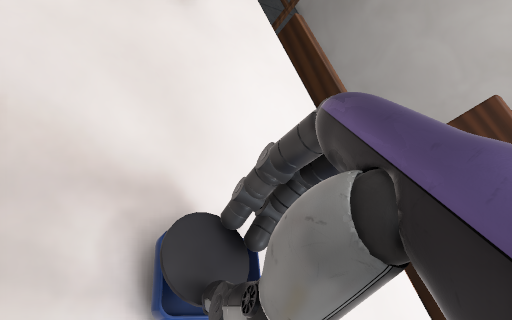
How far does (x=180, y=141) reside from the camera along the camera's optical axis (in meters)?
0.404

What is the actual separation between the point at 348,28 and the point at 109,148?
2.651 metres

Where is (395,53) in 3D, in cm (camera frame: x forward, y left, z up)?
(234.2, -101.5, 77.5)

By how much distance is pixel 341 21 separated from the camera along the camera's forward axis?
8.674 feet

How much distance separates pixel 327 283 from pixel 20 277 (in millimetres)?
241

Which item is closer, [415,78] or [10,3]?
[10,3]

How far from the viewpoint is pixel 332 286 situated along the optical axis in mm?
131

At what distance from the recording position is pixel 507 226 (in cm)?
8.0

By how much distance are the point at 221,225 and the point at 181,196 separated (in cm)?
7.4

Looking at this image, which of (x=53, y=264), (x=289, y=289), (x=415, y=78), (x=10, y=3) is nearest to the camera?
(x=289, y=289)

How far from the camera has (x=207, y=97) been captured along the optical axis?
47.6 cm

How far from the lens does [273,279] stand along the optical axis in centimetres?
14.9

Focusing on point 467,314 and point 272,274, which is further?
point 272,274

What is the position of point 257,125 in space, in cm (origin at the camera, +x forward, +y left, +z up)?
(51.1, -0.2, 5.5)

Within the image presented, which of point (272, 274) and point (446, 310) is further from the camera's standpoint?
point (272, 274)

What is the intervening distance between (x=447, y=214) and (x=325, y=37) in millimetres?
2928

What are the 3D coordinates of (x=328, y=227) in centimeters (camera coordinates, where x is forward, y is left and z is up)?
(12.7, -2.9, -2.7)

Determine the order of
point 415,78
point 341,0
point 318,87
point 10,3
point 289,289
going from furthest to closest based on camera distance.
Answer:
point 341,0 > point 415,78 > point 318,87 > point 10,3 > point 289,289

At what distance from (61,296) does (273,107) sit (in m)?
0.412

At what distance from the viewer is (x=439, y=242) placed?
0.094 meters

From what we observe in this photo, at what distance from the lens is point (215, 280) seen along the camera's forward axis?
0.279m

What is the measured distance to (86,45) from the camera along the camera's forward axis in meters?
0.395

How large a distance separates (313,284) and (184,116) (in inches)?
13.26
